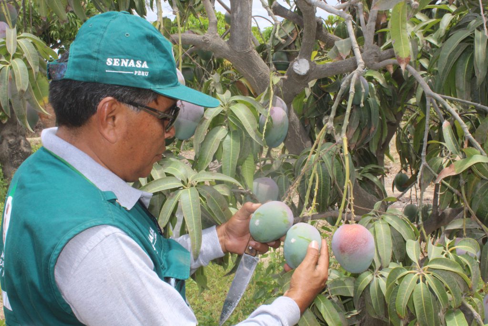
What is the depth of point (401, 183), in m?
2.430
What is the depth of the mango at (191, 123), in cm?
131.9
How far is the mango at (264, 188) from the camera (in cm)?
147.6
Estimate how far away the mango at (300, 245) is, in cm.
106.8
